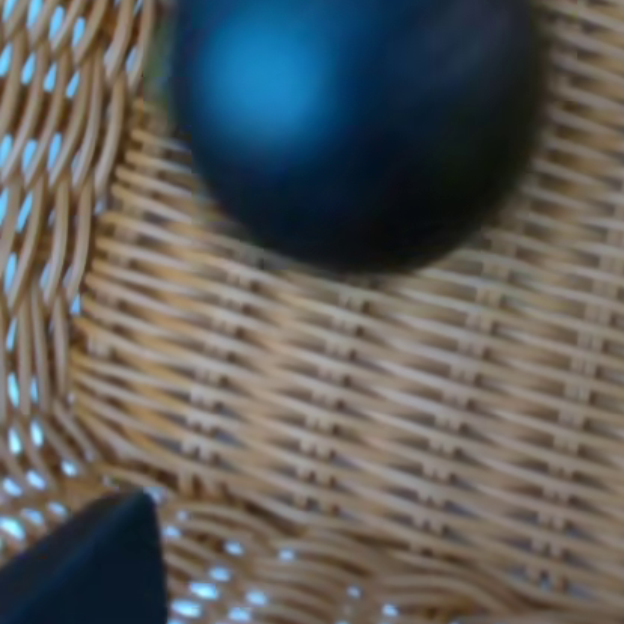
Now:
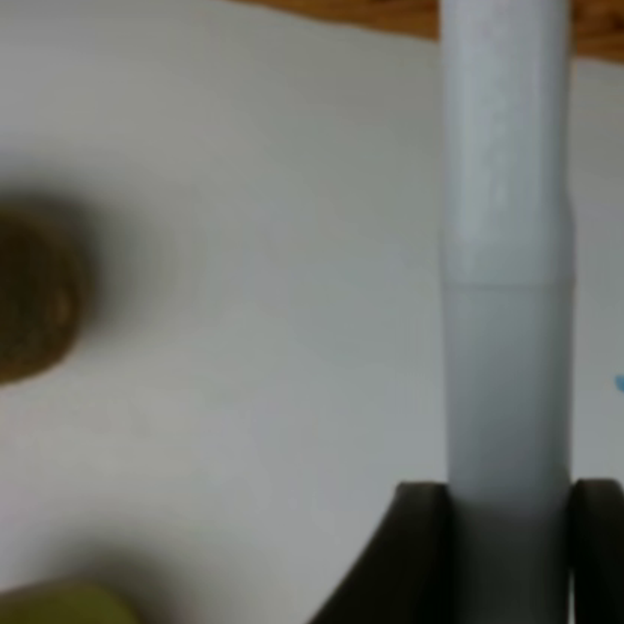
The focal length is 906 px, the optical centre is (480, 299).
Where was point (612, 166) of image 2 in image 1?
out of view
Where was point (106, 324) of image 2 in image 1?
out of view
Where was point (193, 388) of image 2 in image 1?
out of view
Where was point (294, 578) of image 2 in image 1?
out of view
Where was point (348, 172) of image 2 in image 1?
out of view
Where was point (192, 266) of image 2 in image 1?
out of view
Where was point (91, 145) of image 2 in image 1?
out of view
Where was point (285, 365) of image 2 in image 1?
out of view
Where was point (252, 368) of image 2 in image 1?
out of view
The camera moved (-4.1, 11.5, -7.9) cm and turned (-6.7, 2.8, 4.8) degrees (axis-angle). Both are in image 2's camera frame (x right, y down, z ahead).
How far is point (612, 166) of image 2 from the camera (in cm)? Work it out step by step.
In image 1: out of view, so can't triangulate
Estimated depth ≈ 28.0 cm
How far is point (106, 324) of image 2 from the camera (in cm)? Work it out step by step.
In image 1: out of view, so can't triangulate
Estimated depth ≈ 29.2 cm
